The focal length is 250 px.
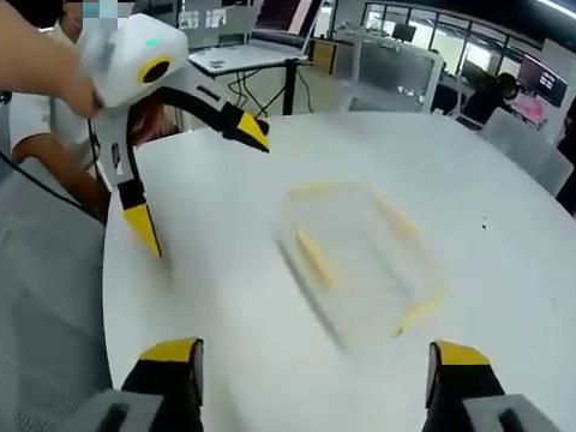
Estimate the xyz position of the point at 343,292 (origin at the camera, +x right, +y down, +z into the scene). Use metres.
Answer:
(0.060, 0.083, 0.262)

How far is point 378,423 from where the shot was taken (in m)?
0.16

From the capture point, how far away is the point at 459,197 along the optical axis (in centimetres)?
40.5

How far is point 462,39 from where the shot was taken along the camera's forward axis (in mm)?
2929

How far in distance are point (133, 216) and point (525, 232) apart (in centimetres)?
62.3

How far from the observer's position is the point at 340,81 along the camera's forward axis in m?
3.55

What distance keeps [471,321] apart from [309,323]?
0.652 feet

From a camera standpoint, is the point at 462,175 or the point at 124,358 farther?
the point at 462,175

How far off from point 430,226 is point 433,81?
990 millimetres

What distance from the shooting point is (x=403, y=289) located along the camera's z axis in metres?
0.26

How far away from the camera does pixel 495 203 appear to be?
0.40 metres

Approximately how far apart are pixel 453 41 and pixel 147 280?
5387mm

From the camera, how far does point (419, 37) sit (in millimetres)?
3505

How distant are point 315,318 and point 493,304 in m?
0.24

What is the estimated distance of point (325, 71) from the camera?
4002 mm

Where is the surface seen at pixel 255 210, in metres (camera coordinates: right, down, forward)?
(-0.046, -0.007, 0.351)

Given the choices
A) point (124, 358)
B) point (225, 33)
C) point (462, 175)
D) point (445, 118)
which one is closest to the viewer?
point (124, 358)

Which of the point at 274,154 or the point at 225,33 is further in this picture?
the point at 225,33

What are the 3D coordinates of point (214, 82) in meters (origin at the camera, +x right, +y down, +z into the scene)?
(-0.073, -0.127, 0.210)

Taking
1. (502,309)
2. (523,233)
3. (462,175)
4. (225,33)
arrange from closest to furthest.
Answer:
(502,309)
(523,233)
(462,175)
(225,33)

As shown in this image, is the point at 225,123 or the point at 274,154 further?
the point at 274,154

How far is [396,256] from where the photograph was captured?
0.30m

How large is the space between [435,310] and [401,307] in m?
0.04
